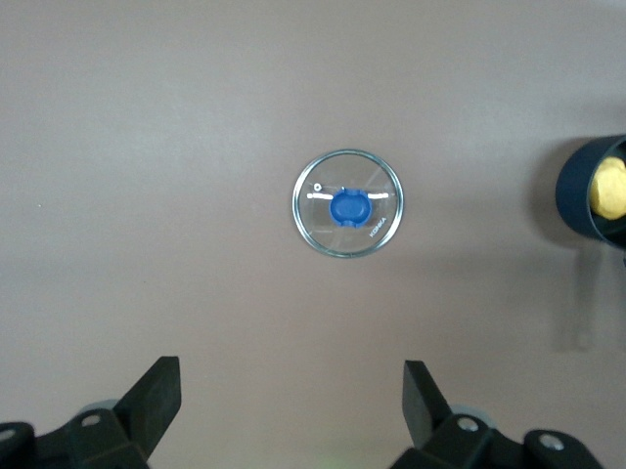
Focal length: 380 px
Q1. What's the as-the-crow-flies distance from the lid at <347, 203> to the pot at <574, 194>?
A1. 0.328 m

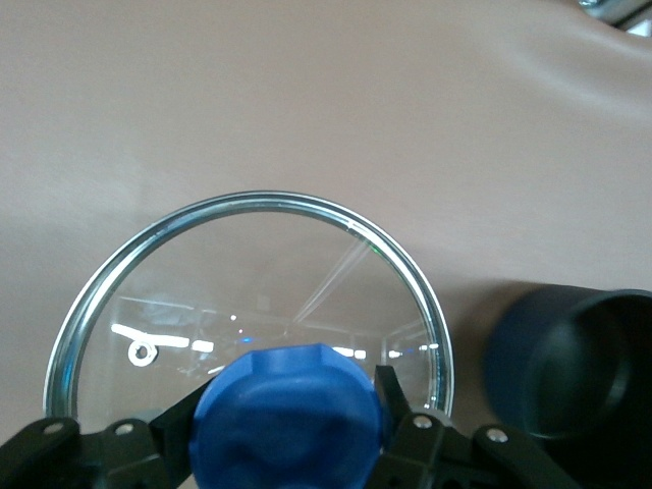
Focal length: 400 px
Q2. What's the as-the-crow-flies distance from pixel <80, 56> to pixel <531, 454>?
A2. 0.412 m

